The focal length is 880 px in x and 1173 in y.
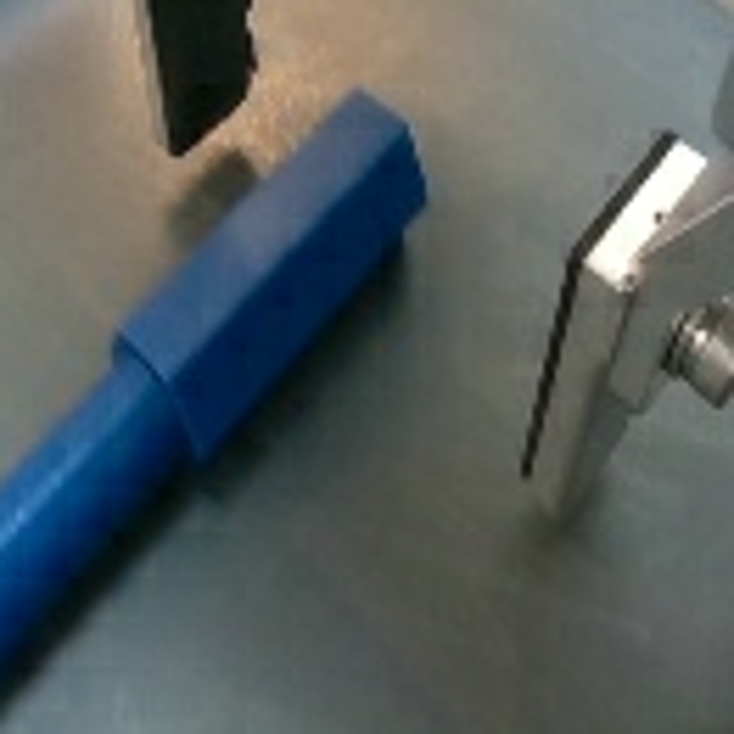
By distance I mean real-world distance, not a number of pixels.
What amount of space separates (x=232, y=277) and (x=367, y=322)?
0.100 ft

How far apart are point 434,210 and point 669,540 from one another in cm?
6.3

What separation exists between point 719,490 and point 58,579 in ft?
0.34

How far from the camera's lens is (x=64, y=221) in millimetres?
167

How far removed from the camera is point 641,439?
0.478ft

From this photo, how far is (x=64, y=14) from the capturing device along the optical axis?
0.645ft

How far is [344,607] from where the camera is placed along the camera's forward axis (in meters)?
0.13

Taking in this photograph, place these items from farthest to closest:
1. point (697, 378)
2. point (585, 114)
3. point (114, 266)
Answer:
point (585, 114), point (114, 266), point (697, 378)

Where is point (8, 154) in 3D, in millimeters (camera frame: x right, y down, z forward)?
(-73, -32, 176)

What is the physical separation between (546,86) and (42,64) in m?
0.11

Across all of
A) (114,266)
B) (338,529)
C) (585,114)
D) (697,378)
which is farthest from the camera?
(585,114)

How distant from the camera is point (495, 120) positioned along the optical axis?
18.1 cm

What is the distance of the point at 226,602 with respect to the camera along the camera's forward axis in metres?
0.13

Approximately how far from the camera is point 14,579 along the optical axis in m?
0.12

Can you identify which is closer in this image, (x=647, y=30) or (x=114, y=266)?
(x=114, y=266)

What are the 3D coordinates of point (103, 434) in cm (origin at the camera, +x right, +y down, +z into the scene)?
(-3.8, 0.7, 12.5)

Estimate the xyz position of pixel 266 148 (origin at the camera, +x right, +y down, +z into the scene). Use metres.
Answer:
(-0.020, -0.033, 0.177)

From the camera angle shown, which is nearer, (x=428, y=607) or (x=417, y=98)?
(x=428, y=607)

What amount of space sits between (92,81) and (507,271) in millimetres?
93

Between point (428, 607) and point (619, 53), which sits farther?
point (619, 53)

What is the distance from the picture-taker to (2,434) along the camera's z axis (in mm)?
145

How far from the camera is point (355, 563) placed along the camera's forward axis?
5.30 inches

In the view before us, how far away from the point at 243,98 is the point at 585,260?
0.09 meters
